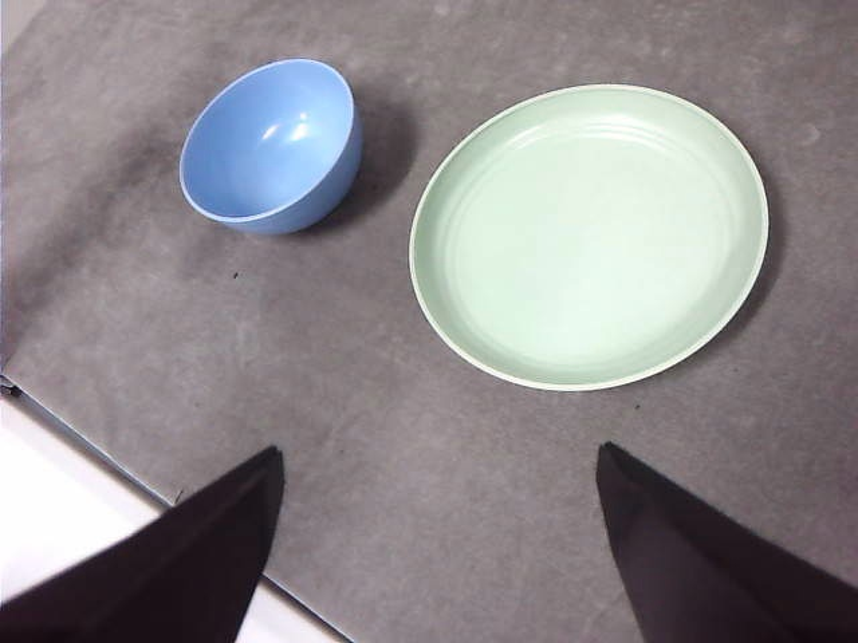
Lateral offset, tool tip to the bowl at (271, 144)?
131 mm left.
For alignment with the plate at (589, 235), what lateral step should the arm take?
90 mm right.
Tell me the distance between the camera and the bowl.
472 mm.
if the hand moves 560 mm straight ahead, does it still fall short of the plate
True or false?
False.
